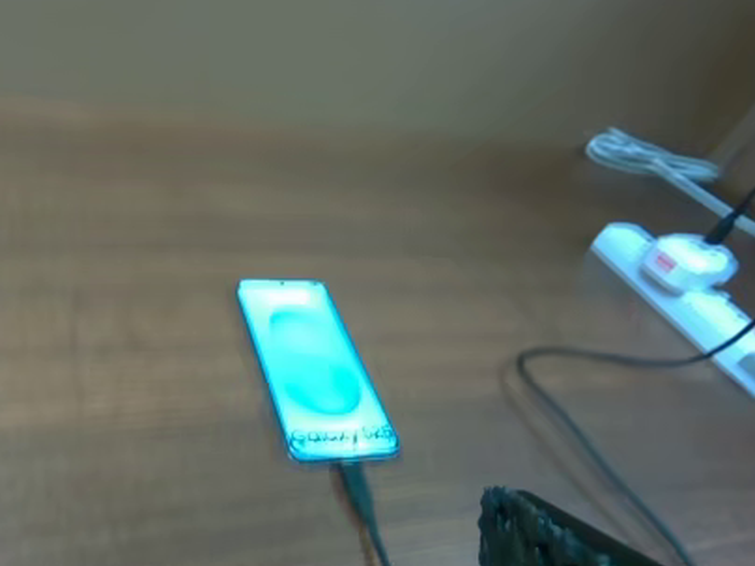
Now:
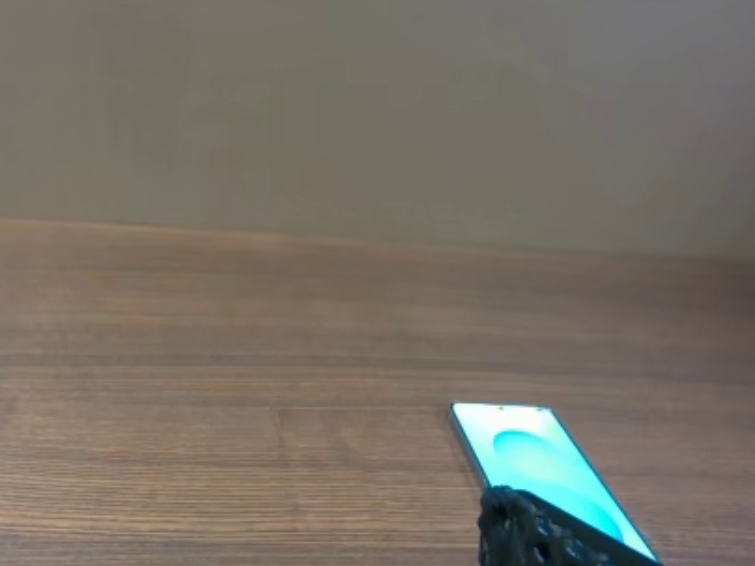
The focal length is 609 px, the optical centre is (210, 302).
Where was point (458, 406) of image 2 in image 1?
[244, 284]
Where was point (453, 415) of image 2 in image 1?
[238, 294]
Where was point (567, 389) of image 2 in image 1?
[338, 265]
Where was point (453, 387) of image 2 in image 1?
[240, 267]
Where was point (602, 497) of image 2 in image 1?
[353, 364]
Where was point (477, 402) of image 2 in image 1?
[262, 279]
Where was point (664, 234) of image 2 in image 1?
[446, 118]
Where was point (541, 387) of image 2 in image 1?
[317, 265]
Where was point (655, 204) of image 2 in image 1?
[440, 90]
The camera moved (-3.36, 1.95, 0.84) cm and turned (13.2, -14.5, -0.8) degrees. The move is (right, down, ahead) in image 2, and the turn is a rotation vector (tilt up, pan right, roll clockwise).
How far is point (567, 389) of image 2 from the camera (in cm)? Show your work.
Match in image 1: (338, 265)
Lens distortion: small
Without the rotation = (338, 265) rotated by (-13.2, 14.5, 0.8) degrees = (515, 413)
Shift in x = 515 - 567 = -52 px
Pixels from centre = 515 - 210 = 305 px
Depth = (focal length · move right - pixels from centre · move ahead) / shift = (609 · (-3.36) - 305 · 0.84) / (-52) = (-2046.24 - 256.2) / (-52) = -2302.44 / (-52) = 44.3 cm
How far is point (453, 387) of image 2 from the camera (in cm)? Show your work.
Match in image 1: (240, 267)
Lens distortion: small
Without the rotation = (240, 267) rotated by (-13.2, 14.5, 0.8) degrees = (402, 412)
Shift in x = 402 - 453 = -51 px
Pixels from centre = 402 - 210 = 192 px
Depth = (focal length · move right - pixels from centre · move ahead) / shift = (609 · (-3.36) - 192 · 0.84) / (-51) = (-2046.24 - 161.28) / (-51) = -2207.52 / (-51) = 43.3 cm
